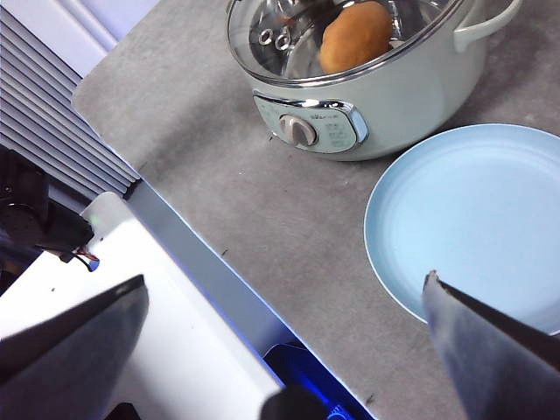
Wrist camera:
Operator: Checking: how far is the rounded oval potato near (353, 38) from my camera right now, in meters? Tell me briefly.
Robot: In camera coordinates, the rounded oval potato near (353, 38) has a depth of 0.382 meters.
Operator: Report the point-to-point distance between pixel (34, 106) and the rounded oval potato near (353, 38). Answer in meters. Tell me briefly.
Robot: Straight-line distance, pixel (34, 106) to the rounded oval potato near (353, 38): 1.351 meters.
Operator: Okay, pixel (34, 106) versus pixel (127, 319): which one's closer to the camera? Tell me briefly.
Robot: Pixel (34, 106) and pixel (127, 319) differ in depth, and the closer of them is pixel (127, 319).
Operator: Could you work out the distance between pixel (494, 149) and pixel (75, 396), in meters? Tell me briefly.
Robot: Measured point to point, pixel (494, 149) and pixel (75, 396) are 0.387 meters apart.
